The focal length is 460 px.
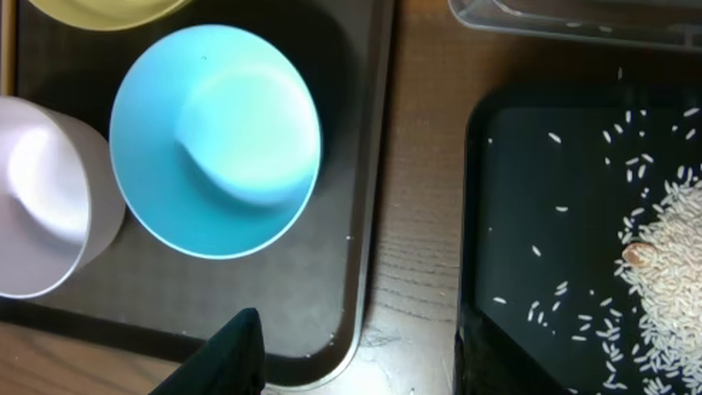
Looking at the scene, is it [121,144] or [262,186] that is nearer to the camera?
[121,144]

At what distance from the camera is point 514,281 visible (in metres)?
0.256

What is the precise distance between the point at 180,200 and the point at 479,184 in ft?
0.567

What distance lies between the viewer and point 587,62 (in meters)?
0.235

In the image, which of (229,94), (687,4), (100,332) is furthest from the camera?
(100,332)

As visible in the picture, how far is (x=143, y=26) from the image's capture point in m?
0.287

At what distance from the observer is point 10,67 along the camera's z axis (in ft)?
1.010

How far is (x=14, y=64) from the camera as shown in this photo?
0.311 metres

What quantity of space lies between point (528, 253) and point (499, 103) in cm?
8.3

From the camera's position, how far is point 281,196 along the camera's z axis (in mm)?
278

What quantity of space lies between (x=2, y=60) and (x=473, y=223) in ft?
1.069

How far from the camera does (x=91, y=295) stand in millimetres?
323

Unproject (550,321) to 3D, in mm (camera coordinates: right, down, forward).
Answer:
(109, 67, 254)

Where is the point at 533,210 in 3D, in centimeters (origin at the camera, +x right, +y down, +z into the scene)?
(9.8, 0.7, 24.9)

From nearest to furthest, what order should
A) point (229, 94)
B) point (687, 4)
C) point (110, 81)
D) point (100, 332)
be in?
1. point (687, 4)
2. point (229, 94)
3. point (110, 81)
4. point (100, 332)

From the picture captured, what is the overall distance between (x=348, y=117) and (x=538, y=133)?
0.342 feet

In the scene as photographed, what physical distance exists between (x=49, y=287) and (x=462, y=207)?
0.249m

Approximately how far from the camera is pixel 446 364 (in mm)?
275

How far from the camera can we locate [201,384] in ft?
0.224

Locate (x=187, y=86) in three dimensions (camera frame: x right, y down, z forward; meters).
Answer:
(-0.097, -0.066, 0.270)

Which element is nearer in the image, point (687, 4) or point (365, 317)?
point (687, 4)

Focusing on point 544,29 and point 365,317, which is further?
point 365,317

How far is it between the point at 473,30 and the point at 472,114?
0.149ft
